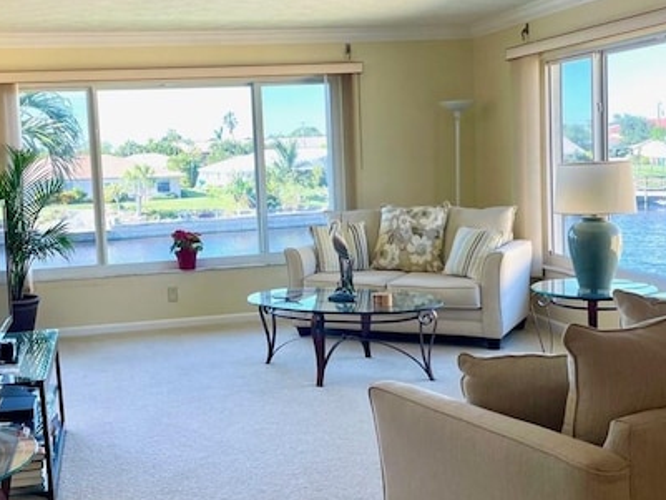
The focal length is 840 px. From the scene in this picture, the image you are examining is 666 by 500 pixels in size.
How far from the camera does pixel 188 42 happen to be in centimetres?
663

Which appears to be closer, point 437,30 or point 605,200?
point 605,200

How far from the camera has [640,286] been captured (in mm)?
4699

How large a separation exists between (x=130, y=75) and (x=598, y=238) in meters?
3.80

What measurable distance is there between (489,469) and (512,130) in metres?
4.80

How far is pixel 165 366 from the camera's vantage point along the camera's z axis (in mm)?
5458

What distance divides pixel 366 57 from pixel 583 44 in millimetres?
1940

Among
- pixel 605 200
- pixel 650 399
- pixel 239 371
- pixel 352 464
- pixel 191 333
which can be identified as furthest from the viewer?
pixel 191 333

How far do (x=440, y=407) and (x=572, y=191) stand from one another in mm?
2506

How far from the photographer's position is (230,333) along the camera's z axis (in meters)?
6.43

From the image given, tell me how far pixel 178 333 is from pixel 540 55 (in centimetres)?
340

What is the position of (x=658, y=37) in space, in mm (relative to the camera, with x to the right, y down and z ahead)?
(1948, -1275, 5246)

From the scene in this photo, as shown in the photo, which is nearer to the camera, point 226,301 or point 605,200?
point 605,200

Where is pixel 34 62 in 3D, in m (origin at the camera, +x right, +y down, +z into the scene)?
(-2.28, -1.44, 6.33)

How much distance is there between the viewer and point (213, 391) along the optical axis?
15.9 ft

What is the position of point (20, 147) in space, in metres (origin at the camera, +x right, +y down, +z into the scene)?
(-2.40, -0.79, 6.35)

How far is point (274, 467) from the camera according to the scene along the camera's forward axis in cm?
361

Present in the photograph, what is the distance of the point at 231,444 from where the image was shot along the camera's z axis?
12.9ft

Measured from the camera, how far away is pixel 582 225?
4557 mm

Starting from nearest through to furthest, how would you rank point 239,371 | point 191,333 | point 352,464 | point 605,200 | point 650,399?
point 650,399
point 352,464
point 605,200
point 239,371
point 191,333

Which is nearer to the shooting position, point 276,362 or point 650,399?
point 650,399

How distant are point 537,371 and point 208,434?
219 centimetres

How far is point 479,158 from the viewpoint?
7223 mm
